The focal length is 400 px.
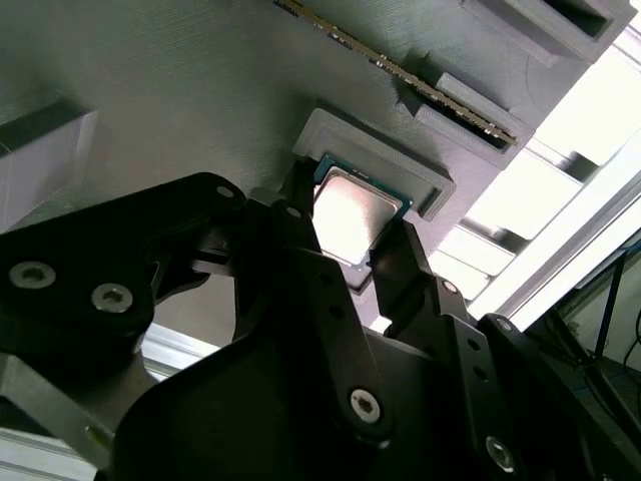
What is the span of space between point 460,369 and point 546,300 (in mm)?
137

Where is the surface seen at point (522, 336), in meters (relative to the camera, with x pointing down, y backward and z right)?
(0.028, -0.113, 0.058)

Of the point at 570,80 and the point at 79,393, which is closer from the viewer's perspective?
the point at 79,393

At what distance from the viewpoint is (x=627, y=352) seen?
1.238m

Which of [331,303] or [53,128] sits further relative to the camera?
[53,128]

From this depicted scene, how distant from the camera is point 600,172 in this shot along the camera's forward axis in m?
0.159

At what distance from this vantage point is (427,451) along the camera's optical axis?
69 millimetres

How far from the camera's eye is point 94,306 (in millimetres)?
66

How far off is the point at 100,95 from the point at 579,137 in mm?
178

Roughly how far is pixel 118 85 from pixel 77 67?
0.046 feet

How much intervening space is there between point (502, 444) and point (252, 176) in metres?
0.119

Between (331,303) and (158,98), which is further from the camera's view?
(158,98)

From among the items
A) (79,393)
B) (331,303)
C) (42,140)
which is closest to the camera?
(79,393)

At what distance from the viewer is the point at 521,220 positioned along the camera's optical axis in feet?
0.561

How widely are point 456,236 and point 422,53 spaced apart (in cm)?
8.0

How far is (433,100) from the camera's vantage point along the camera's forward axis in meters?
0.118

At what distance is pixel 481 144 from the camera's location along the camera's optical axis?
12.1 cm

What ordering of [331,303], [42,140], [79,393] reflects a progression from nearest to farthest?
[79,393]
[331,303]
[42,140]

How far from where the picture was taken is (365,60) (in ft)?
0.428

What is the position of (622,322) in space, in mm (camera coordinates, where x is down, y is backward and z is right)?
(252, -1164, 900)

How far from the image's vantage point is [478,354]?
92 mm

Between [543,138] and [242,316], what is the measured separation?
0.130 meters

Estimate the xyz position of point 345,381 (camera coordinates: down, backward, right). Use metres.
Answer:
(0.024, -0.067, 0.004)
